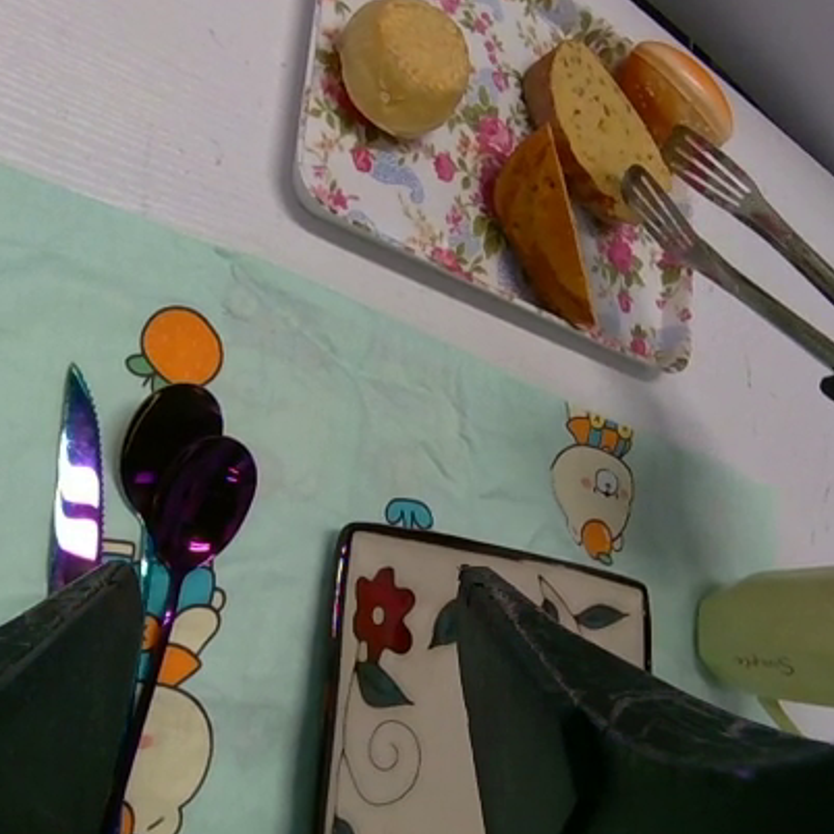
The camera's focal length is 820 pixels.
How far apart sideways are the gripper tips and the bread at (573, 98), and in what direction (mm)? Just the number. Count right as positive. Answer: +143
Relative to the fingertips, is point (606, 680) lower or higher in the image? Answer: lower
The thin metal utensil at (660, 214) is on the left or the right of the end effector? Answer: right
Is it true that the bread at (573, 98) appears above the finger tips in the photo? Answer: yes
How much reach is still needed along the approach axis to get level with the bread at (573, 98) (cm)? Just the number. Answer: 38.1
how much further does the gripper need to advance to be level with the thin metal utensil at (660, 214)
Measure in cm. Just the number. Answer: 33.1
